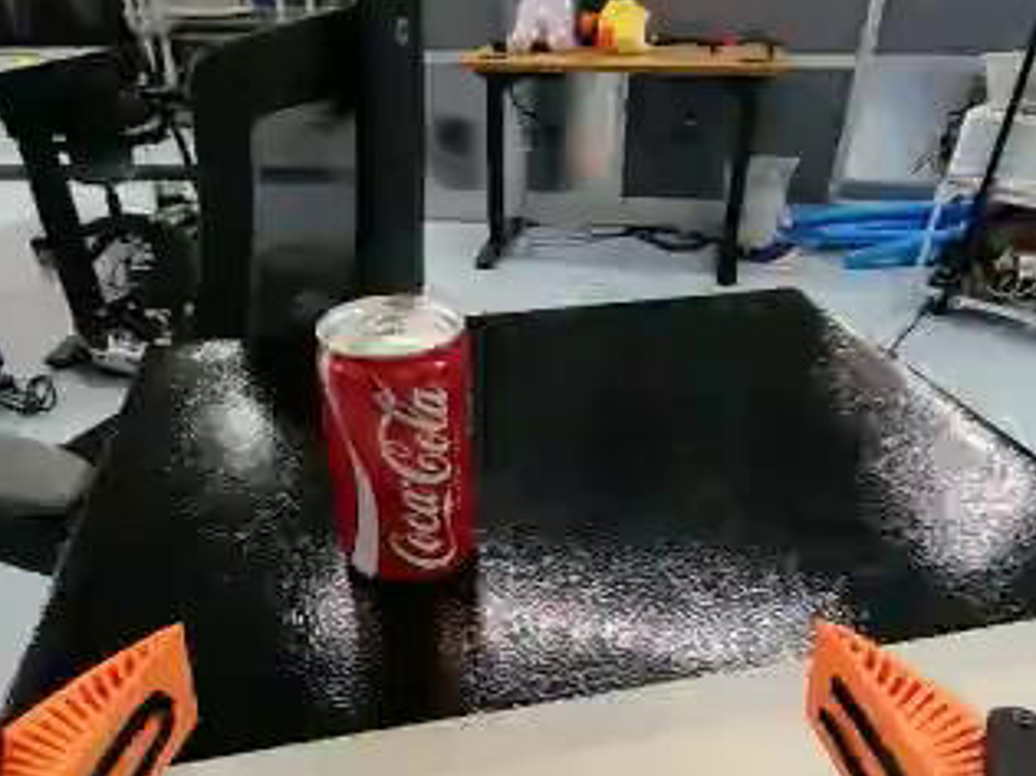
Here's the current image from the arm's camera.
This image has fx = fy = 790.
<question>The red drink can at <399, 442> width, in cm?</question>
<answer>Approximately 5.5 centimeters.</answer>
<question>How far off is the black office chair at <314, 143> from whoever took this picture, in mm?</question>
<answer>I'd say 671 millimeters.</answer>
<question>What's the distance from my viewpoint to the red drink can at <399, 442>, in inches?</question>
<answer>Roughly 11.2 inches from the viewpoint.</answer>
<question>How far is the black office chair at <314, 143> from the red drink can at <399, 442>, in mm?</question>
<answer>486 millimeters</answer>
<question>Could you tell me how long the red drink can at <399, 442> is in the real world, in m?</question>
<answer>Probably 0.113 meters.</answer>
